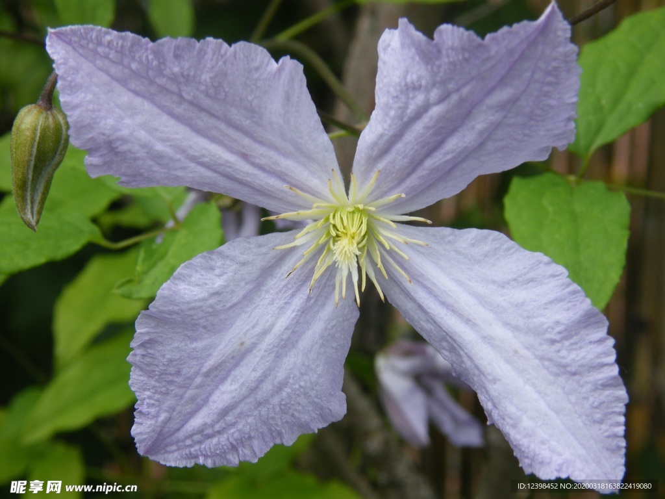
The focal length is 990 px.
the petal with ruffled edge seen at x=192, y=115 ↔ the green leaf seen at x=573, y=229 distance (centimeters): 6.6
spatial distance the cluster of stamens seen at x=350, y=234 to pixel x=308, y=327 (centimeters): 1.6
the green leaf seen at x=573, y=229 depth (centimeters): 16.6
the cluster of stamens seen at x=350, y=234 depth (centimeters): 15.7
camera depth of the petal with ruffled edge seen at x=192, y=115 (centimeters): 14.7
